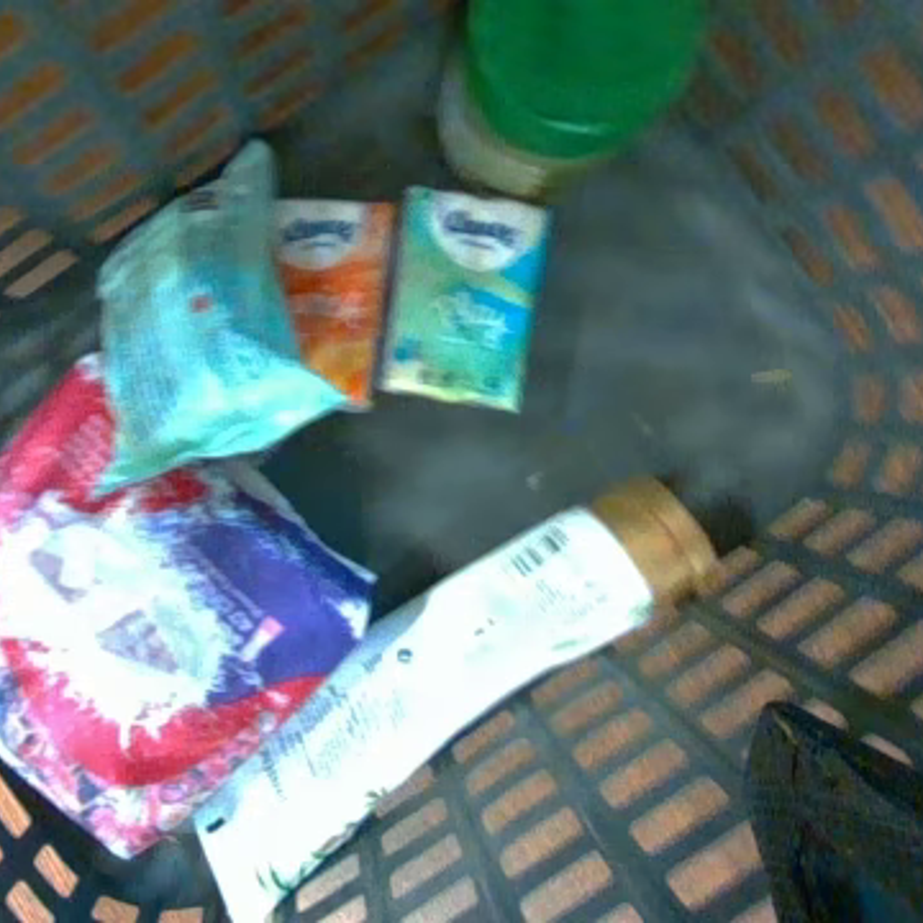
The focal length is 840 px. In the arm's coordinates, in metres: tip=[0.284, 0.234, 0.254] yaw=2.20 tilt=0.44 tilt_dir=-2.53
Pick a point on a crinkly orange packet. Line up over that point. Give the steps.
Crinkly orange packet: pixel (332, 244)
Going straight down, the gripper lands at: (335, 553)
Error right in the image ≈ -0.002 m
Error up in the image ≈ 0.109 m
Image right, in the arm's axes = (cos(yaw), sin(yaw)) = (cos(2.20), sin(2.20)) = (-0.589, 0.808)
Image up, in the arm's axes = (-sin(yaw), cos(yaw)) = (-0.808, -0.589)
Move = error right · image right + error up · image up = -0.002 · (-0.589, 0.808) + 0.109 · (-0.808, -0.589) = (-0.087, -0.066) m
Target = tip + move = (0.284, 0.234) + (-0.087, -0.066) = (0.197, 0.168) m
Length of the move = √((-0.087)² + (-0.066)²) = 0.109 m
Lined up before moving (within 0.02 m)? 0.109 ≥ 0.02, so no
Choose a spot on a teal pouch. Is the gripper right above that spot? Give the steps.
Teal pouch: pixel (214, 385)
Going straight down, the gripper lands at: (335, 553)
Error right in the image ≈ -0.036 m
Error up in the image ≈ 0.053 m
Image right, in the arm's axes = (cos(yaw), sin(yaw)) = (cos(2.20), sin(2.20)) = (-0.589, 0.808)
Image up, in the arm's axes = (-sin(yaw), cos(yaw)) = (-0.808, -0.589)
Move = error right · image right + error up · image up = -0.036 · (-0.589, 0.808) + 0.053 · (-0.808, -0.589) = (-0.022, -0.060) m
Target = tip + move = (0.284, 0.234) + (-0.022, -0.060) = (0.262, 0.174) m
Length of the move = √((-0.022)² + (-0.060)²) = 0.064 m
Lined up (within 0.02 m)? 0.064 ≥ 0.02, so no
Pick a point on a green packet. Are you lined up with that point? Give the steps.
Green packet: pixel (475, 239)
Going straight down, the gripper lands at: (335, 553)
Error right in the image ≈ 0.048 m
Error up in the image ≈ 0.111 m
Image right, in the arm's axes = (cos(yaw), sin(yaw)) = (cos(2.20), sin(2.20)) = (-0.589, 0.808)
Image up, in the arm's axes = (-sin(yaw), cos(yaw)) = (-0.808, -0.589)
Move = error right · image right + error up · image up = 0.048 · (-0.589, 0.808) + 0.111 · (-0.808, -0.589) = (-0.118, -0.027) m
Target = tip + move = (0.284, 0.234) + (-0.118, -0.027) = (0.166, 0.207) m
Length of the move = √((-0.118)² + (-0.027)²) = 0.121 m
Lined up (within 0.02 m)? 0.121 ≥ 0.02, so no
